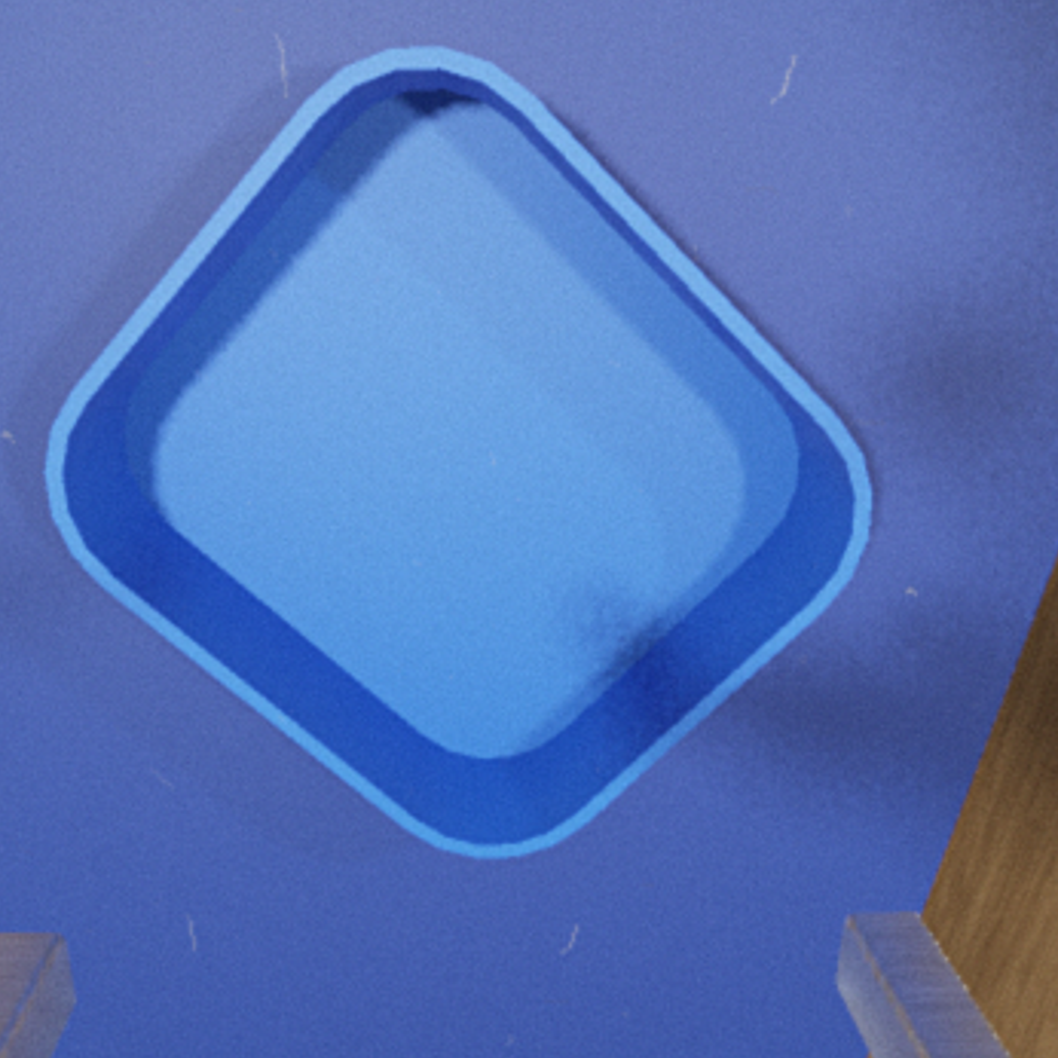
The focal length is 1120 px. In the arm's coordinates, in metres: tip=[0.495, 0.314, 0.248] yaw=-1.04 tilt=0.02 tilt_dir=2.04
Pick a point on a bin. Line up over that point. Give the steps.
Bin: at (457, 463)
Going straight down, the gripper lands at: (470, 424)
Error right in the picture ≈ -0.006 m
Error up in the picture ≈ -0.015 m
Picture right, in the arm's axes = (cos(yaw), sin(yaw)) = (cos(-1.04), sin(-1.04)) = (0.506, -0.862)
Picture up, in the arm's axes = (-sin(yaw), cos(yaw)) = (0.862, 0.506)
Move = error right × picture right + error up × picture up = -0.006 × (0.506, -0.862) + (-0.015) × (0.862, 0.506) = (-0.016, -0.002) m
New position = tip + move = (0.495, 0.314) + (-0.016, -0.002) = (0.479, 0.312) m
Distance to move = √((-0.016)² + (-0.002)²) = 0.016 m
Lined up before the move (within 0.02 m)? 0.016 < 0.02, so yes
